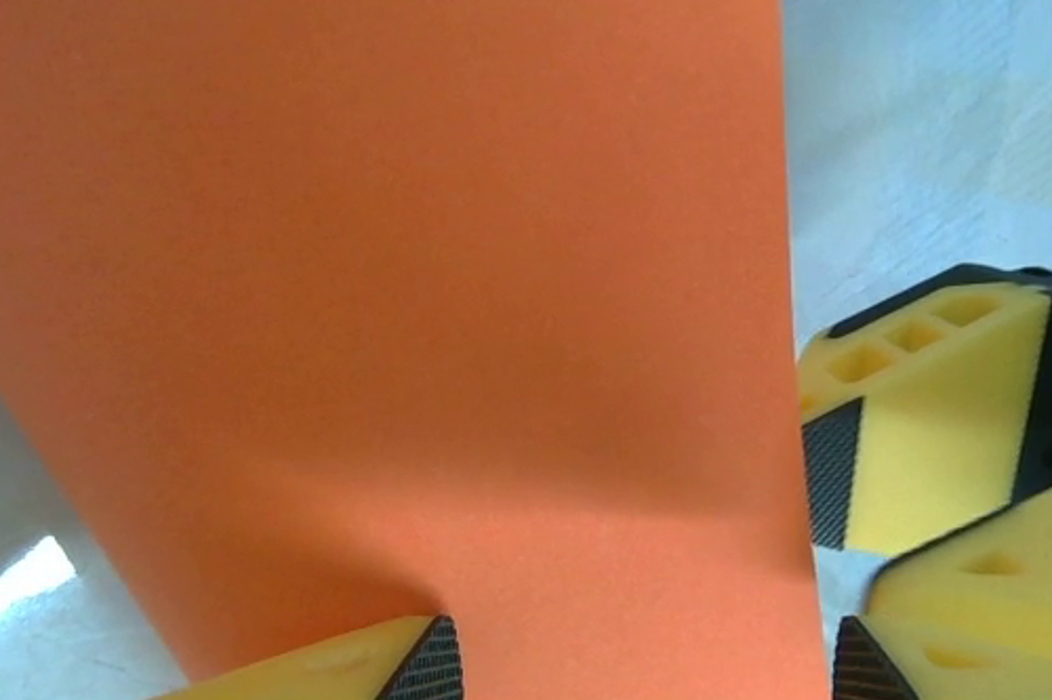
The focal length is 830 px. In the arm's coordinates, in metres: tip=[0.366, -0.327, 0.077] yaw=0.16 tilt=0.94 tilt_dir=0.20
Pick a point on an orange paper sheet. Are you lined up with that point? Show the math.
Orange paper sheet: pixel (352, 326)
Where the gripper would land if lowered straight down: (559, 611)
Offset right in the image ≈ -0.012 m
Offset up in the image ≈ 0.037 m
Image right, in the arm's axes = (cos(yaw), sin(yaw)) = (cos(0.16), sin(0.16)) = (0.987, 0.159)
Image up, in the arm's axes = (-sin(yaw), cos(yaw)) = (-0.159, 0.987)
Move = offset right × image right + offset up × image up = -0.012 × (0.987, 0.159) + 0.037 × (-0.159, 0.987) = (-0.018, 0.035) m
New position = tip + move = (0.366, -0.327) + (-0.018, 0.035) = (0.348, -0.292) m
Distance to move = √((-0.018)² + 0.035²) = 0.039 m
Lined up (within 0.02 m)? 0.039 ≥ 0.02, so no
